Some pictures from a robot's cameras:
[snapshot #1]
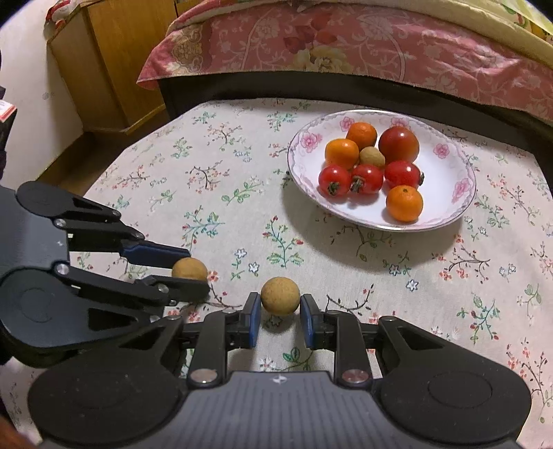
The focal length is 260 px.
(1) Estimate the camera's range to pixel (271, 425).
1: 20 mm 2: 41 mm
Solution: 2
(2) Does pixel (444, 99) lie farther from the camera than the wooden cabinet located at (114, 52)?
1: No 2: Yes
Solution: 1
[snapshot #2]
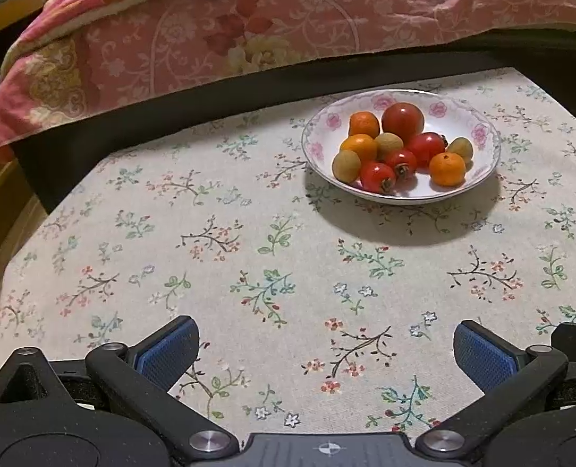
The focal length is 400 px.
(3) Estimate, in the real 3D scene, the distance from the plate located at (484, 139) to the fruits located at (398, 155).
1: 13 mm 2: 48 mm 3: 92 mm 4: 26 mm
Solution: 3
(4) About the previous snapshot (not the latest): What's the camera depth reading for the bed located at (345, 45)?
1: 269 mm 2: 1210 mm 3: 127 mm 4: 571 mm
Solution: 1
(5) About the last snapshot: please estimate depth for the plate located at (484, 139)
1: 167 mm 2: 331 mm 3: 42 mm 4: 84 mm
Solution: 2
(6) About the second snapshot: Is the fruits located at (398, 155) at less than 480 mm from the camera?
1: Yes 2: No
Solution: 1
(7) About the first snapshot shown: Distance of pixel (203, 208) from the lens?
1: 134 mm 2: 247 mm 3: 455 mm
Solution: 2
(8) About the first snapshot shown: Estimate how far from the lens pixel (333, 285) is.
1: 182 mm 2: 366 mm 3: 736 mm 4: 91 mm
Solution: 1
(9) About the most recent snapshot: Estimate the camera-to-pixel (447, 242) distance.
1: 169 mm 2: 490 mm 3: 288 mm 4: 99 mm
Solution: 3
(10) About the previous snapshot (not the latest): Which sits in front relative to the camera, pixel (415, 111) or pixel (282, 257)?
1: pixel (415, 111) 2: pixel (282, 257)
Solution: 2
